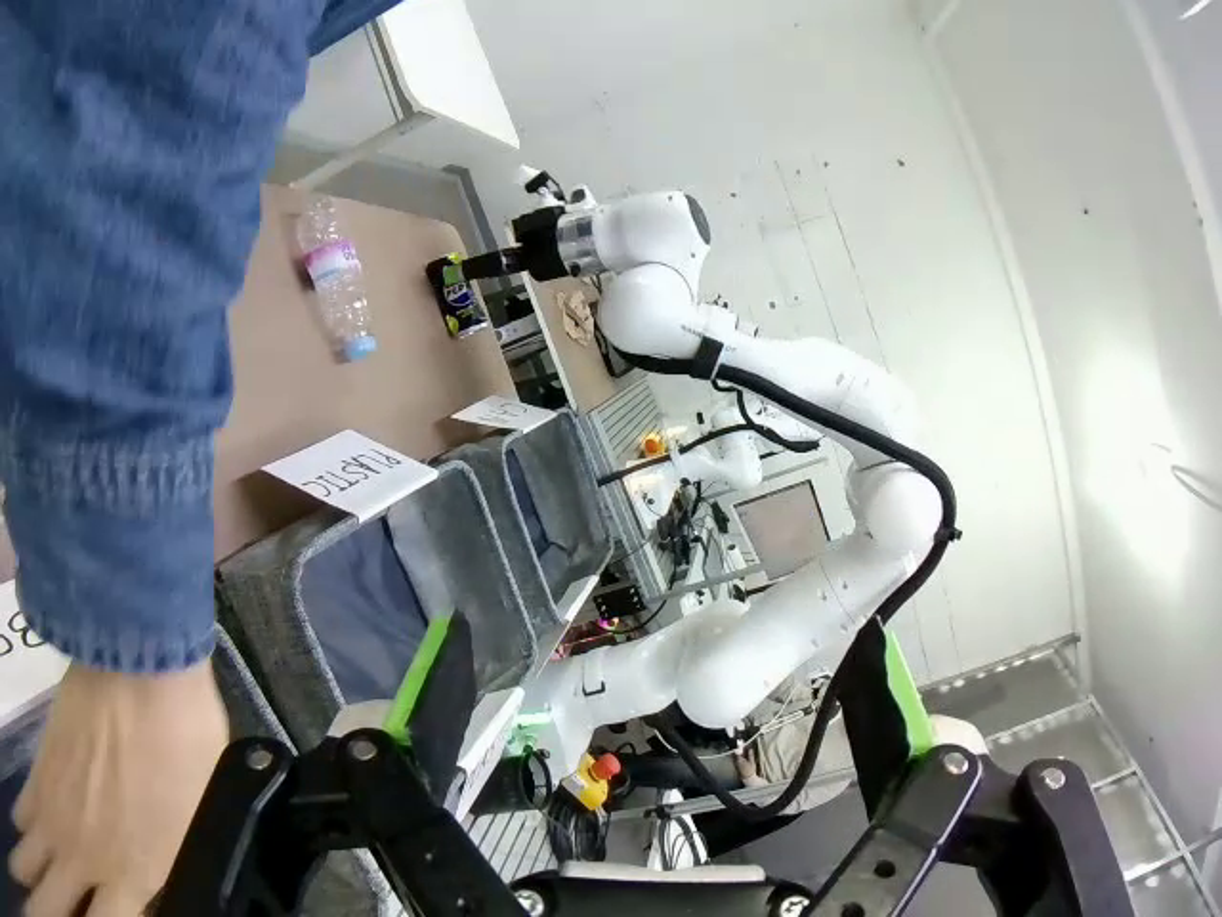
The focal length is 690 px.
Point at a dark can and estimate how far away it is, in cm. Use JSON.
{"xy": [464, 316], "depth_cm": 91.1}
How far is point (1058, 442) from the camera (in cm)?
302.2
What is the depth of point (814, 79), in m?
2.932
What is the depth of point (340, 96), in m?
2.070
